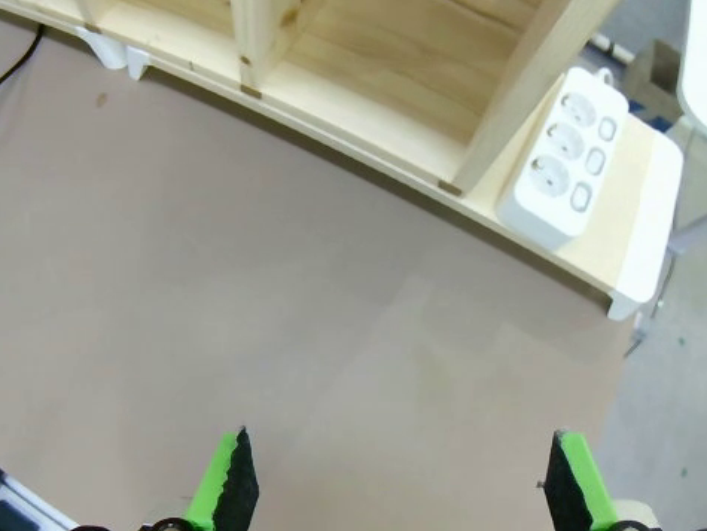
[INFO] the spot at (442, 488) z-depth: 43 cm
[INFO] the spot at (45, 33) depth value: 52 cm
[INFO] estimated depth of the spot at (42, 76): 50 cm
[INFO] the spot at (249, 134) range from camera: 51 cm
[INFO] d(the spot at (360, 207), the spot at (402, 403)): 18 cm
